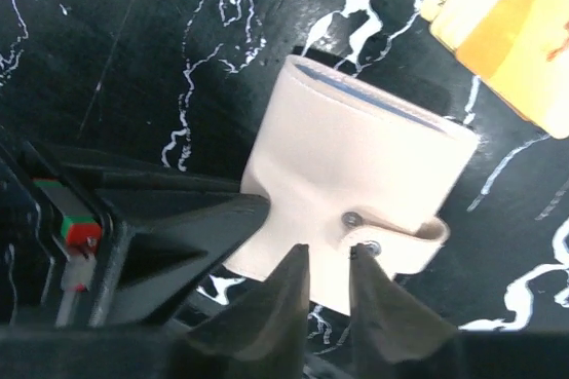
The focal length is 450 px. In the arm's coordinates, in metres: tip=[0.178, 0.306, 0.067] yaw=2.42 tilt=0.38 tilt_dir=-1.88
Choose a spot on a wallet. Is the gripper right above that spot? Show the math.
Wallet: pixel (358, 159)
Going straight down, the gripper lands at: (341, 198)
Offset right in the image ≈ 0.006 m
Offset up in the image ≈ 0.017 m
Image right, in the arm's axes = (cos(yaw), sin(yaw)) = (cos(2.42), sin(2.42)) = (-0.751, 0.661)
Image up, in the arm's axes = (-sin(yaw), cos(yaw)) = (-0.661, -0.751)
Move = offset right × image right + offset up × image up = 0.006 × (-0.751, 0.661) + 0.017 × (-0.661, -0.751) = (-0.016, -0.009) m
New position = tip + move = (0.178, 0.306) + (-0.016, -0.009) = (0.162, 0.297) m
Length of the move = √((-0.016)² + (-0.009)²) = 0.018 m
Lined up (within 0.02 m)? 0.018 < 0.02, so yes
